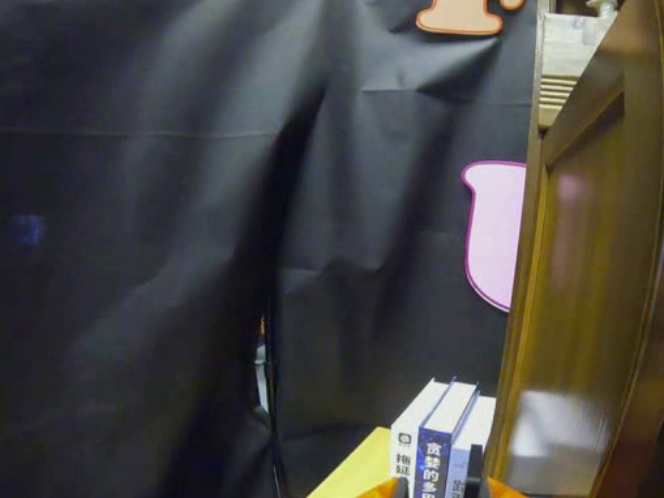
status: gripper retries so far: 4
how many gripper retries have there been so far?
there have been 4 gripper retries so far.
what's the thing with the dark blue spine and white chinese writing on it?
a book
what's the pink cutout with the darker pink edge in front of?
a black sheet or curtain
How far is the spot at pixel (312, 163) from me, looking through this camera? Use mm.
679
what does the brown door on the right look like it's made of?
it looks like it's made of shiny varnished wood.
